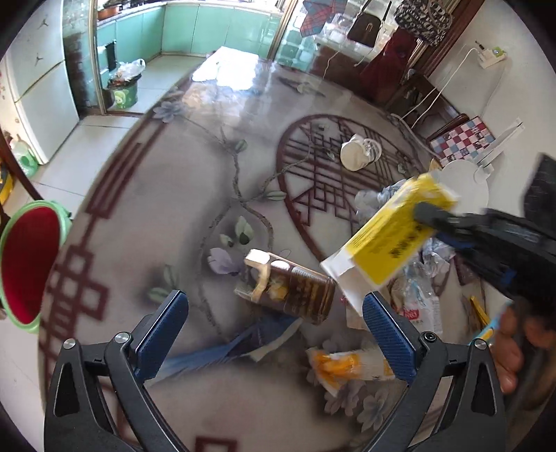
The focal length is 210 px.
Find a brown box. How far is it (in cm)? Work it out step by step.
Pixel: (288, 289)
Endpoints: (277, 310), (294, 263)
Size in pixels = √((294 − 277)² + (310 − 263)²) = 50 px
Physical size ≈ 4.4 cm
Distance = focal length × physical size / size in pixels = 210 × 4.4 / 50 = 18.5 cm
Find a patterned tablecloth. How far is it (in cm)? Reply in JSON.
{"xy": [209, 173], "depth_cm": 25.8}
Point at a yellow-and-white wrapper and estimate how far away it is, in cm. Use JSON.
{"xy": [348, 365], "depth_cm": 16.7}
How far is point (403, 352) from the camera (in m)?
0.063
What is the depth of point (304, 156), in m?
0.327
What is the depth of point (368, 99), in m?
0.950
